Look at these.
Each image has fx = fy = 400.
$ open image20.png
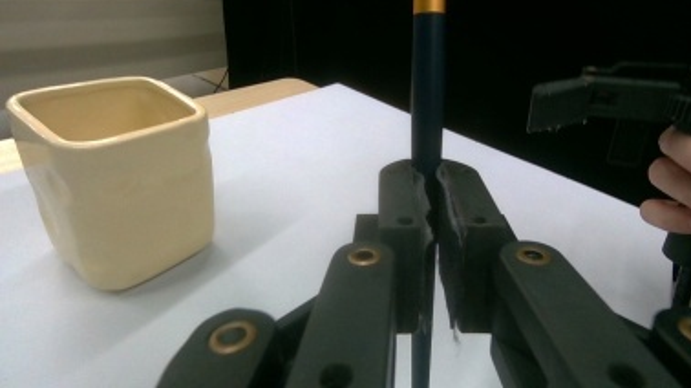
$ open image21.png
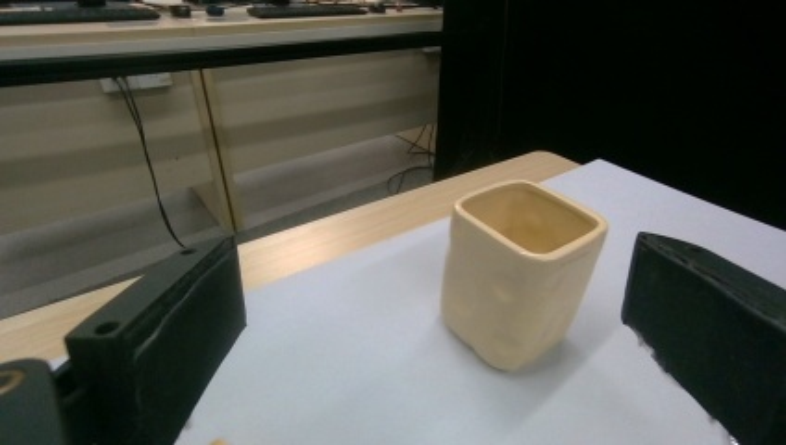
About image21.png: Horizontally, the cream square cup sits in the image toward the right.
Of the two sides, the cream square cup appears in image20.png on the left.
